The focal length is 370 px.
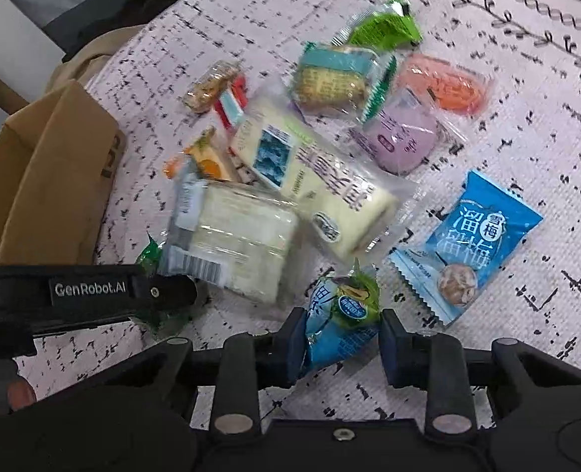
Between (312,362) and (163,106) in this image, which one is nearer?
(312,362)

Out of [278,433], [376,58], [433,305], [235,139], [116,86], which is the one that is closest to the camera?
[278,433]

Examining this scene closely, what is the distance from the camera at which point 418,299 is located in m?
0.167

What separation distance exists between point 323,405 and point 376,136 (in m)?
0.140

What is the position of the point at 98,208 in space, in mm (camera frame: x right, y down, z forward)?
(-182, -25, 317)

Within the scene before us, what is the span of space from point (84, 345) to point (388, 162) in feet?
0.916

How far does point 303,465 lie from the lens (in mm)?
49

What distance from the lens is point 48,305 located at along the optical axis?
0.099 m

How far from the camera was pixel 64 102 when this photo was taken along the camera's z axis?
275 mm

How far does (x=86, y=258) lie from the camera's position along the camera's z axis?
0.970ft

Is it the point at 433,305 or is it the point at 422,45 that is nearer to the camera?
the point at 433,305

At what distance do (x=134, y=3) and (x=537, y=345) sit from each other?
181.5 centimetres

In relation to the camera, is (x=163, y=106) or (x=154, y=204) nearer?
(x=154, y=204)

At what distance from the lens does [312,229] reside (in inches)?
7.44

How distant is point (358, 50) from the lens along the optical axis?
212 mm

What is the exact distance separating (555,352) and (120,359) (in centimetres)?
27.7

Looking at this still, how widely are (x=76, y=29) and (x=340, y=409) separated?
6.462ft

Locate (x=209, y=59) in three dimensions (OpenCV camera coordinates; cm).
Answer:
(-8.5, -17.2, 33.3)

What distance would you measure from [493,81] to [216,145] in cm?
18.6

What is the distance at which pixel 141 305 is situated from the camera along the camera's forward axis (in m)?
0.142

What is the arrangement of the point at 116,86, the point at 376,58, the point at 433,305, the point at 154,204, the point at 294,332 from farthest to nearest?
the point at 116,86, the point at 154,204, the point at 376,58, the point at 433,305, the point at 294,332

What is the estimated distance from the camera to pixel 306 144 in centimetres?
18.8

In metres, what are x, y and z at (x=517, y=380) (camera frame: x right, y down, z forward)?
(0.047, 0.031, 0.063)
